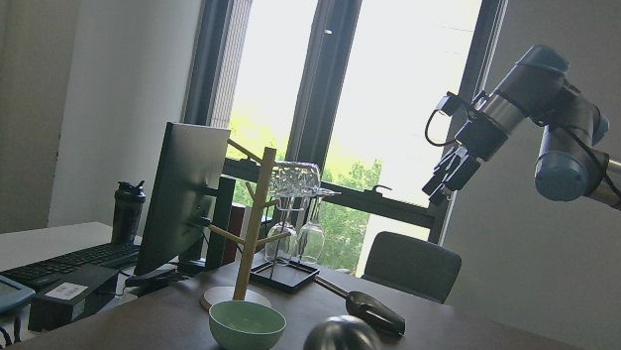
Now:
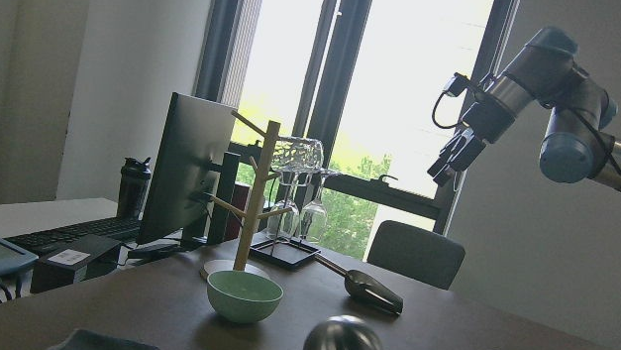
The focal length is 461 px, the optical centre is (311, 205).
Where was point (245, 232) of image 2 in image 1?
[244, 259]
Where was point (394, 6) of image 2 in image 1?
[381, 17]
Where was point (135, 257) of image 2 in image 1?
[132, 285]
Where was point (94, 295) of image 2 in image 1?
[95, 335]
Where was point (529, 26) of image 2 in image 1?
[516, 35]
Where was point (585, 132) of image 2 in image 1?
[579, 150]
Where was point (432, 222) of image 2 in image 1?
[427, 231]
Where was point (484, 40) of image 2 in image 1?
[472, 49]
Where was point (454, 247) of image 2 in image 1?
[450, 257]
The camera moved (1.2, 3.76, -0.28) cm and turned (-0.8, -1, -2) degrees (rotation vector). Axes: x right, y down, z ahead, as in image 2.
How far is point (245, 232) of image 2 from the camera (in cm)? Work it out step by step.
Same point in image 1: (244, 259)
Lens distortion: small
Corrected for the turn = (244, 259) rotated by (0.8, 1, 2) degrees = (251, 250)
Shift in y = 250 - 232 = 18 px
Pixels from centre = 250 - 205 = 45 px
Depth = (focal length × move down - pixels from centre × move ahead) / shift = (461 × 3.76 - 45 × (-0.28)) / 18 = (1733.36 - (-12.6)) / 18 = 1745.96 / 18 = 97.0 cm
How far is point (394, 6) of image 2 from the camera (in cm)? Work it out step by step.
Same point in image 1: (381, 17)
Lens distortion: small
Corrected for the turn = (381, 17) rotated by (0.8, 1, 2) degrees = (396, 12)
Shift in y = 12 - 6 = 6 px, too small to triangulate
Estimated depth ≈ 269.7 cm
